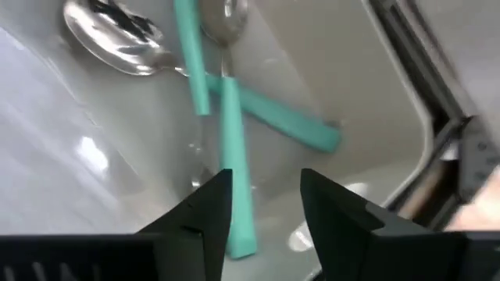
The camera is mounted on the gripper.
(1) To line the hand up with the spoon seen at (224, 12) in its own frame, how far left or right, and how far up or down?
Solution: left 0.027 metres and up 0.075 metres
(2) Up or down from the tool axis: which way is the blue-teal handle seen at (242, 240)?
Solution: down
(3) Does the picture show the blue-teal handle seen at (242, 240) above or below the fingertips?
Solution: below
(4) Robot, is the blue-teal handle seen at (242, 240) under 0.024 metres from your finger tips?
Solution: no
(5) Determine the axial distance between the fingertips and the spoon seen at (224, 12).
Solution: 0.081 metres
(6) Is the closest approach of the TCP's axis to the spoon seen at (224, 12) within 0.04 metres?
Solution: no
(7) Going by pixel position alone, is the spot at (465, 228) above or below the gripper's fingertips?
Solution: below
